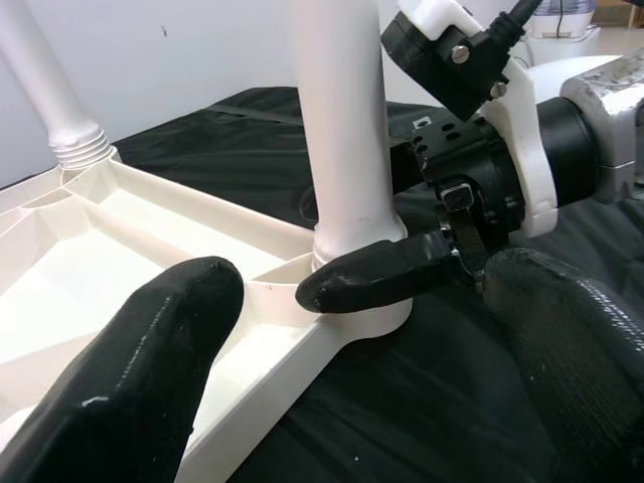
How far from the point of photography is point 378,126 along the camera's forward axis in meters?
0.171

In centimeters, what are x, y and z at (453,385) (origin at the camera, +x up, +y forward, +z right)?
(-7.6, 21.1, 6.5)

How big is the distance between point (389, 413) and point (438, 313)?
0.070 m

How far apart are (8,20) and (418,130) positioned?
18.47 inches

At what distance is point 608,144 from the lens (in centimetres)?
15.4

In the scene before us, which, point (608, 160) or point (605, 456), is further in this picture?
point (608, 160)

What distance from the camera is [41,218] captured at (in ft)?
1.124

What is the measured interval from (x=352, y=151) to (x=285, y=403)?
0.407 ft

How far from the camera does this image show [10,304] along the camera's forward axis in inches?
11.65

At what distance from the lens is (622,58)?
0.158 m

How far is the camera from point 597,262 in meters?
0.257

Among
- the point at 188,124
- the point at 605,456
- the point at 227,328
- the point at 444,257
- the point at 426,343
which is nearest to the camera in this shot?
the point at 605,456

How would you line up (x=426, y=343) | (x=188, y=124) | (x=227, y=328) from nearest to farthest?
(x=227, y=328), (x=426, y=343), (x=188, y=124)

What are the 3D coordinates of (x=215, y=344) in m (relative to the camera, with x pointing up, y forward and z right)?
(-0.021, 0.084, -0.023)

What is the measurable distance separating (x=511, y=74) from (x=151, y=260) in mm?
257

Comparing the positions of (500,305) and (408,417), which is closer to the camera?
(500,305)

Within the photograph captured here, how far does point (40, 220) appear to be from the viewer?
0.341 meters

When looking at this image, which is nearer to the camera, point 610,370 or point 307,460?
point 610,370

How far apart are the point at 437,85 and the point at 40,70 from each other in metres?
0.478

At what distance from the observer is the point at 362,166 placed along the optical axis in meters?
0.175

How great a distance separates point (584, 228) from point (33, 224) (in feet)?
1.408

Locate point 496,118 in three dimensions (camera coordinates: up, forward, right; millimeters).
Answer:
(47, 156, 65)

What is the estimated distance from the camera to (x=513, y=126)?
0.151m
